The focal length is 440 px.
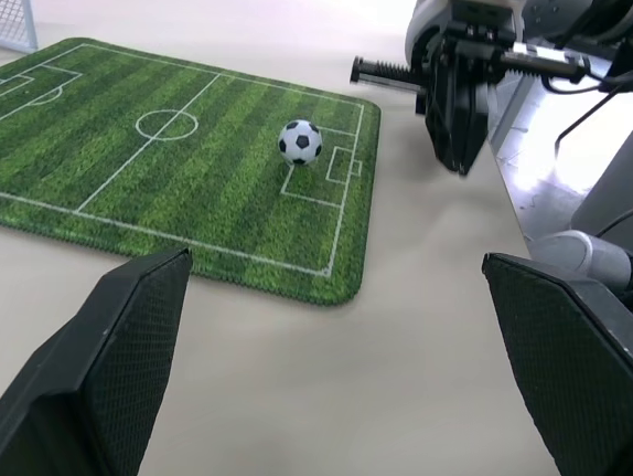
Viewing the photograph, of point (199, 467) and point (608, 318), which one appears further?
point (199, 467)

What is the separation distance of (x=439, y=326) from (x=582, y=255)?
34.0cm

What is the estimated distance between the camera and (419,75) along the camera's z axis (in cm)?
27.0

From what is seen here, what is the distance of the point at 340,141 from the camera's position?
0.834 ft

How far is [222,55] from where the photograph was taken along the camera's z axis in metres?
0.337

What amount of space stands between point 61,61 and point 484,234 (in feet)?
0.933

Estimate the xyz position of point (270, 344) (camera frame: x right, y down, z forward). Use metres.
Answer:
(-0.015, 0.034, 0.139)

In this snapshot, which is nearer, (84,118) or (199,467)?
(199,467)

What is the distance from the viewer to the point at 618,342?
6.3 centimetres

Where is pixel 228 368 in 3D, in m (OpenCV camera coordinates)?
(-0.026, 0.039, 0.129)

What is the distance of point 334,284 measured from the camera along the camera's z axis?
16.3 cm

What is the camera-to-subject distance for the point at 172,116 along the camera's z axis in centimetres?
24.7

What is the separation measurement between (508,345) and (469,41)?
18.9 cm

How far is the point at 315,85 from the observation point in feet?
1.037

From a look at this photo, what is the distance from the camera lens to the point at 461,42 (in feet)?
0.746

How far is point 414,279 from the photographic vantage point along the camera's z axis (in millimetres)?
172

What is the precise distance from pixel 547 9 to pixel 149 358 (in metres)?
0.350

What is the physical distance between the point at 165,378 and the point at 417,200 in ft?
0.531

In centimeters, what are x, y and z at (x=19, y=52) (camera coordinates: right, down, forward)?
(-20.1, -12.6, 28.5)

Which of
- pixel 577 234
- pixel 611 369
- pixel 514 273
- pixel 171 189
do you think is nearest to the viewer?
pixel 611 369

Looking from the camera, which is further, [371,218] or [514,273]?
[371,218]

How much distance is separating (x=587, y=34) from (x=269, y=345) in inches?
13.03

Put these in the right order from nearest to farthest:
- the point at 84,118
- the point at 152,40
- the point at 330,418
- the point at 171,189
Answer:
1. the point at 330,418
2. the point at 171,189
3. the point at 84,118
4. the point at 152,40
